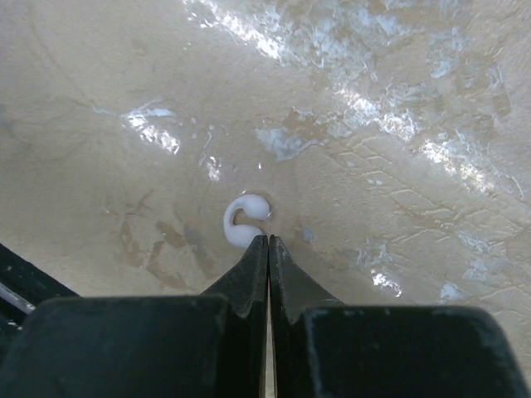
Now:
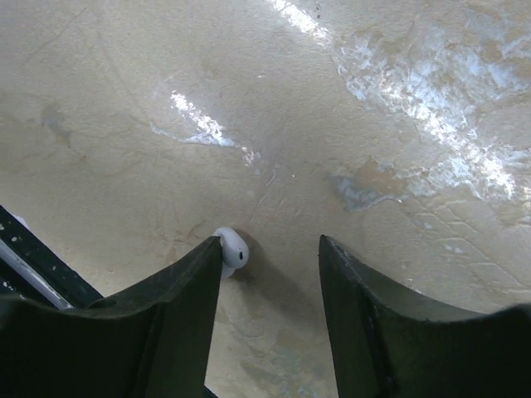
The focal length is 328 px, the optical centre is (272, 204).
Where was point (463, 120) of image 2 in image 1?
[364, 66]
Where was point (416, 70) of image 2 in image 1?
[318, 27]
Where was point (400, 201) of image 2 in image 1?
[323, 144]
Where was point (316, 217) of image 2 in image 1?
[252, 171]
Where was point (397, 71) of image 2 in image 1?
[303, 30]
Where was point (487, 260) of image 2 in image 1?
[404, 187]
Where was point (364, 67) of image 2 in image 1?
[275, 29]
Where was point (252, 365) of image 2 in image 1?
hidden
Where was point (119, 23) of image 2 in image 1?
[51, 12]
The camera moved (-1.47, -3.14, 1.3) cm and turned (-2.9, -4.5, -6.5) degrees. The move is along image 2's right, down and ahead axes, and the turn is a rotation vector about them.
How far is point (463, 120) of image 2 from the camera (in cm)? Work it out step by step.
In image 1: (364, 66)
Lens distortion: small
With the camera's turn undone = (364, 66) rotated by (2.9, 4.5, 6.5) degrees = (412, 55)
Parallax in y = 55 - 120 = -65 px
Pixels from centre = 55 - 204 = -149 px
Depth = (focal length * move down - pixels from centre * move ahead) / parallax = (328 * (-3.14) - (-149) * 1.3) / (-65) = (-1029.92 - (-193.7)) / (-65) = -836.22 / (-65) = 12.9 cm
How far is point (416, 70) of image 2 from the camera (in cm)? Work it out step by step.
In image 1: (318, 27)
Lens distortion: small
With the camera's turn undone = (318, 27) rotated by (2.9, 4.5, 6.5) degrees = (368, 10)
Parallax in y = 10 - 70 = -60 px
Pixels from centre = 10 - 204 = -194 px
Depth = (focal length * move down - pixels from centre * move ahead) / parallax = (328 * (-3.14) - (-194) * 1.3) / (-60) = (-1029.92 - (-252.2)) / (-60) = -777.72 / (-60) = 13.0 cm
